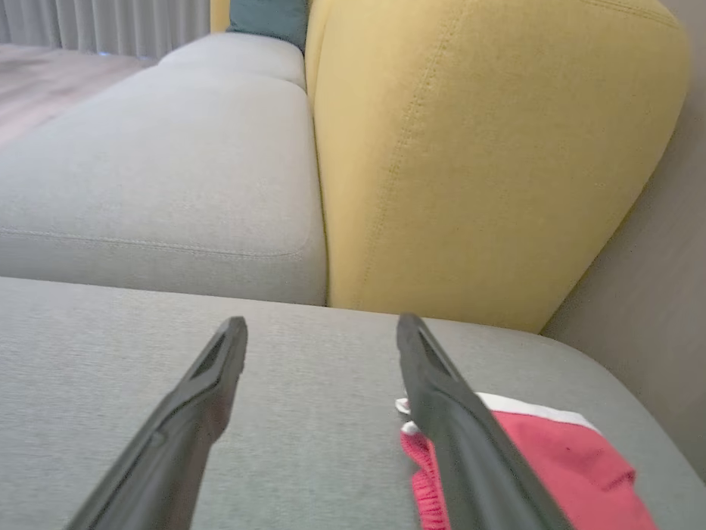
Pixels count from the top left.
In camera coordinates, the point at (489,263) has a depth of 457 millimeters.
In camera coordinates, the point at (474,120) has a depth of 369 millimeters.
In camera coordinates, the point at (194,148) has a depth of 642 millimeters.
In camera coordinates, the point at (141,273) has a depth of 454 millimeters.
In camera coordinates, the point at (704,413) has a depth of 382 millimeters.
